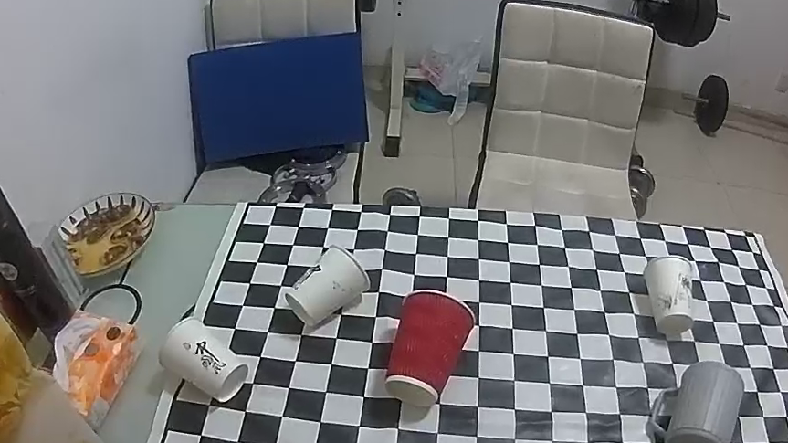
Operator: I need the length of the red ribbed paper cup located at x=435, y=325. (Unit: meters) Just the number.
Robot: 0.126
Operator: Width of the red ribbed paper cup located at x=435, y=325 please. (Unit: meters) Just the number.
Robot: 0.073
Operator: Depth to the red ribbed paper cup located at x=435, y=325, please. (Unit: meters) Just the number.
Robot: 0.617
